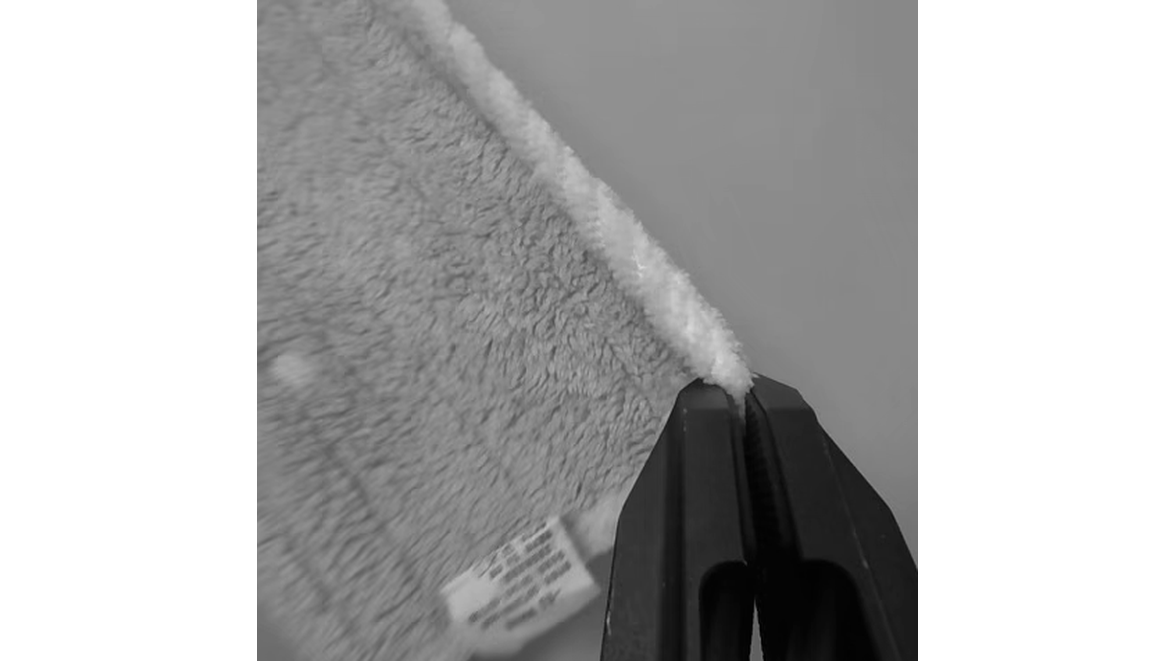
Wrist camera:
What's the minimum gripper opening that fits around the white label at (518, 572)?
0.6 inches
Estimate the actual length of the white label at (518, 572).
1.0 inches
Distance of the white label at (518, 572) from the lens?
3.7 inches
